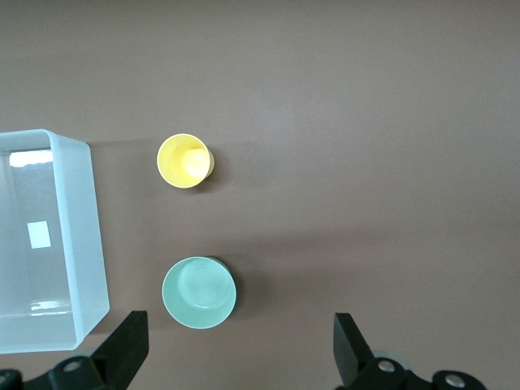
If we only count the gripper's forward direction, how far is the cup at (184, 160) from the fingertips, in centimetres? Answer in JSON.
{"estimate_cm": 37.3}
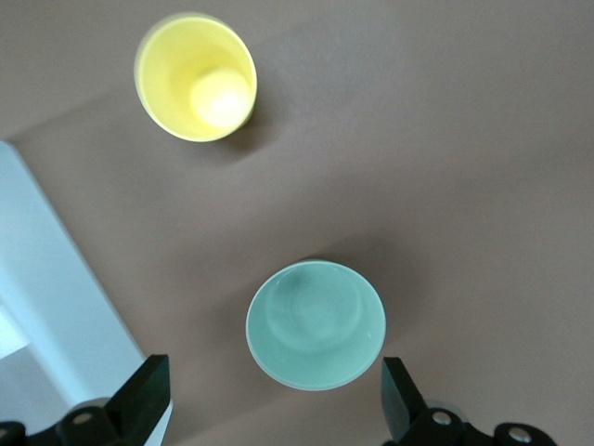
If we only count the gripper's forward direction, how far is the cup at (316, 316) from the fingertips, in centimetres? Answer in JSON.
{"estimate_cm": 18.6}
